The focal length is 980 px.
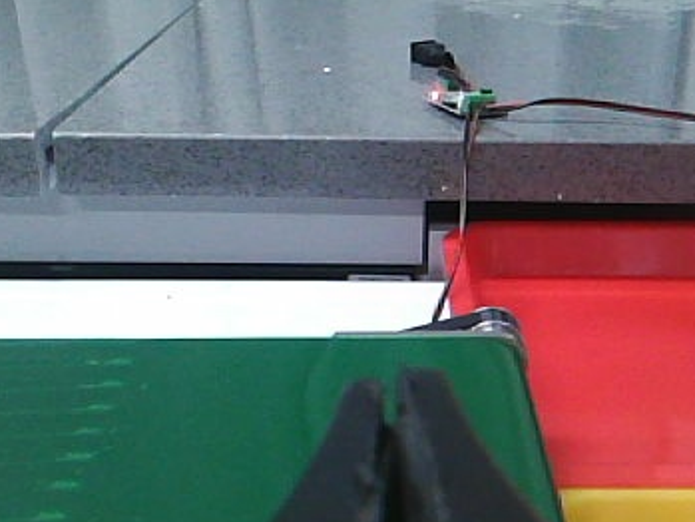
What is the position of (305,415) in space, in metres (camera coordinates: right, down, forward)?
(-0.015, 0.055, 0.358)

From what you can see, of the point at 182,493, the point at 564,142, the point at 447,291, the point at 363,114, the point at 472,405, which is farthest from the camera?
the point at 363,114

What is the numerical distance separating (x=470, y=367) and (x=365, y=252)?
24.0 centimetres

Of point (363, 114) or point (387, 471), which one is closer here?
point (387, 471)

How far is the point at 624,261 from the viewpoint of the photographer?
1.968 feet

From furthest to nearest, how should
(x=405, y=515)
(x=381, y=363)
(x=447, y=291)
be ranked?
(x=447, y=291)
(x=381, y=363)
(x=405, y=515)

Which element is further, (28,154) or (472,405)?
(28,154)

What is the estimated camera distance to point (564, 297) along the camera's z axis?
1.920 ft

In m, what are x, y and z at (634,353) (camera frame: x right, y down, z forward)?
(0.154, 0.050, 0.528)

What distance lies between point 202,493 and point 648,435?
23.4cm

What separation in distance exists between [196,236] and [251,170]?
0.07 m

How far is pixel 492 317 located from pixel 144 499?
168 mm

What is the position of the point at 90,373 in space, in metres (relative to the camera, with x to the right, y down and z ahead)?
(-0.098, 0.043, 0.386)

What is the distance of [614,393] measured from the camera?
494 millimetres

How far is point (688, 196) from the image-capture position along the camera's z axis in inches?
22.50

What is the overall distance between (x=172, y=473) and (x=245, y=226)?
29.3cm

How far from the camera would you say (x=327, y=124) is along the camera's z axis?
1.944 feet

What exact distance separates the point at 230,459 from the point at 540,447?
4.13 inches

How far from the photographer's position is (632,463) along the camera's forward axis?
441 millimetres

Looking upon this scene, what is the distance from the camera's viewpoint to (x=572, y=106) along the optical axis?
62.3 cm

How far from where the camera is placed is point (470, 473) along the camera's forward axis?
9.0 centimetres

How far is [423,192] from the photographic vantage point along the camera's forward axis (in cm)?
57.7

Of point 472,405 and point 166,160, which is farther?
point 166,160
